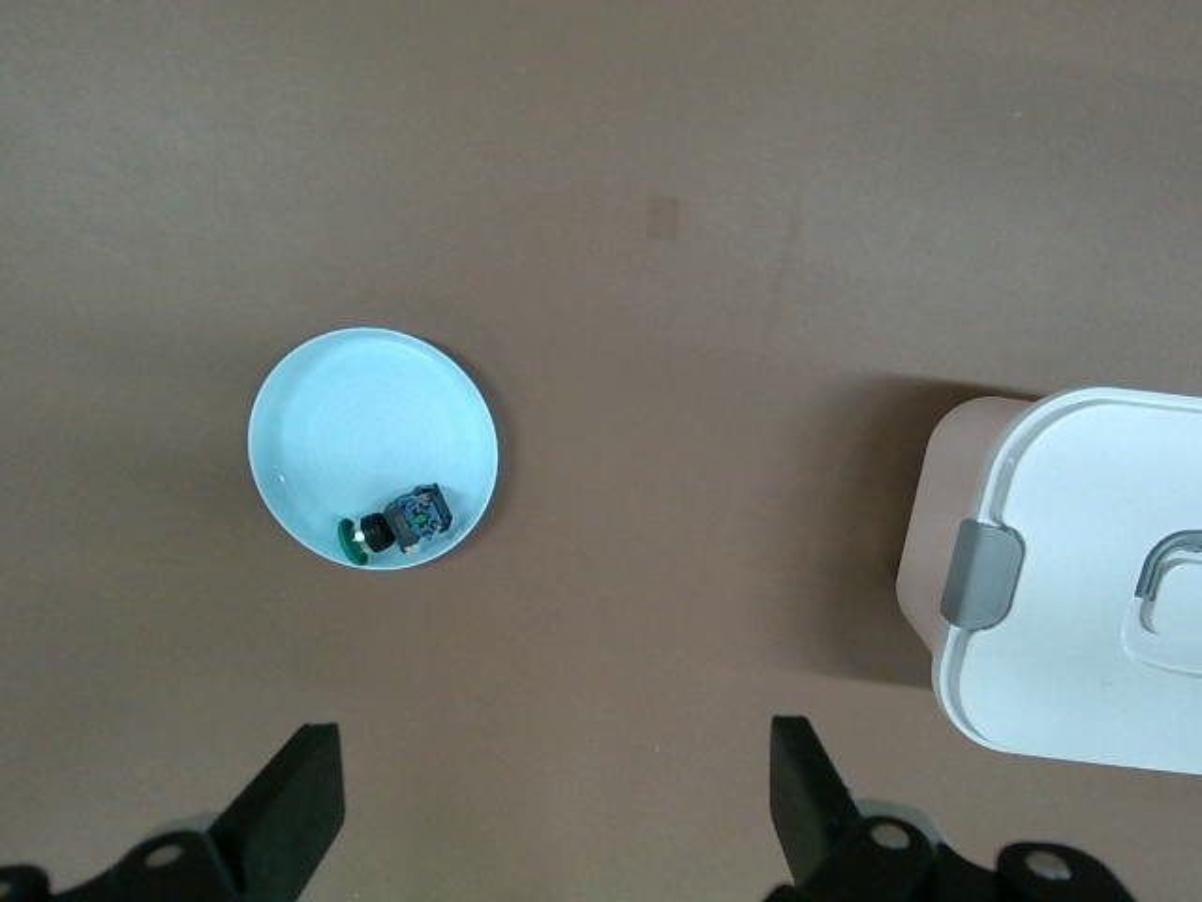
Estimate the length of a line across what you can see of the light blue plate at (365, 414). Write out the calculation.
Real size ≈ 18.5 cm
Edge pixels: (248, 449), (496, 449)
Size in the image = 496 - 248 = 248 px
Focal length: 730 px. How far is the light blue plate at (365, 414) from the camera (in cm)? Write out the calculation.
Depth = focal length × real size / size in the image = 730 × 18.5 / 248 = 54.5 cm
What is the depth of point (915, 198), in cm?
52.2
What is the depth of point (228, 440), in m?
0.552
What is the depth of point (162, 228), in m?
0.515
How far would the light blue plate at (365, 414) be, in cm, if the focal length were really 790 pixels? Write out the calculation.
Depth = focal length × real size / size in the image = 790 × 18.5 / 248 = 58.9 cm
